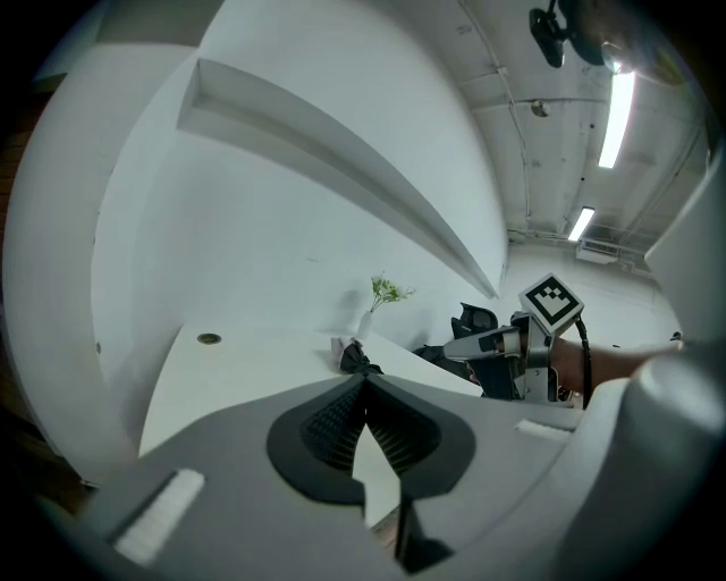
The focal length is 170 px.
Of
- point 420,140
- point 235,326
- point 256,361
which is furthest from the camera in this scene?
point 420,140

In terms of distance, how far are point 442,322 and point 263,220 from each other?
5.456 ft

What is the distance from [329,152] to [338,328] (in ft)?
2.47

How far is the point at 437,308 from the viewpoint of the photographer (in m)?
1.42

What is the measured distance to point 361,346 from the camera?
48.6 cm

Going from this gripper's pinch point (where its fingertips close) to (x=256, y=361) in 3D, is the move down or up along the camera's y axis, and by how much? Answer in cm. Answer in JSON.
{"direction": "down", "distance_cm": 12.6}

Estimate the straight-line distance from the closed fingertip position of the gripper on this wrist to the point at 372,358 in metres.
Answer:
0.51

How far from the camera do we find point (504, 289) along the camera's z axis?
370.0 centimetres

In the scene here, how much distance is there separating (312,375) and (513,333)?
41.6 centimetres

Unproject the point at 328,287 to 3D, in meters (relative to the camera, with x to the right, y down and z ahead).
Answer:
(-0.142, -0.009, 0.699)

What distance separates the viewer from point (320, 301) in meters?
0.69

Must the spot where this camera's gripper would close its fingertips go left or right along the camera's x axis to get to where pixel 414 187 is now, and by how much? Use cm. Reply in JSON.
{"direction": "right", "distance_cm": 22.5}

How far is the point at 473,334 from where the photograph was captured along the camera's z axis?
1.02 meters

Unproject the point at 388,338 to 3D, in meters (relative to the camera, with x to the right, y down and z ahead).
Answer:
(0.161, 0.306, 1.038)

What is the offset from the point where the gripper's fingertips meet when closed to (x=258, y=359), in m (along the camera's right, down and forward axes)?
(-0.275, 0.124, 0.271)

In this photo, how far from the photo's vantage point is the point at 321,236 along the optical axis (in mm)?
631

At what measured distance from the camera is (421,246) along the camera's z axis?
107.8cm

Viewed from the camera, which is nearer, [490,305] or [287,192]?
[287,192]

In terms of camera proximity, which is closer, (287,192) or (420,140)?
(287,192)

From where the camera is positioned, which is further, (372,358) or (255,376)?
(372,358)

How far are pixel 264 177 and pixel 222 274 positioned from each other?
0.33m

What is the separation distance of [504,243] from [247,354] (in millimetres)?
4349

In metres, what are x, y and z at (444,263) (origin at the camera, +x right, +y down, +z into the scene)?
(0.684, -0.218, 1.352)

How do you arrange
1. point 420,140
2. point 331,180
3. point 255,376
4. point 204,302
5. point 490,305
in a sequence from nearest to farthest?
point 255,376 < point 204,302 < point 331,180 < point 420,140 < point 490,305

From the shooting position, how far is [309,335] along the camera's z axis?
24.75 inches

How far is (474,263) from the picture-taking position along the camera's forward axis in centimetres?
157.9

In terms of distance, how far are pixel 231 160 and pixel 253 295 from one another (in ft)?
1.44
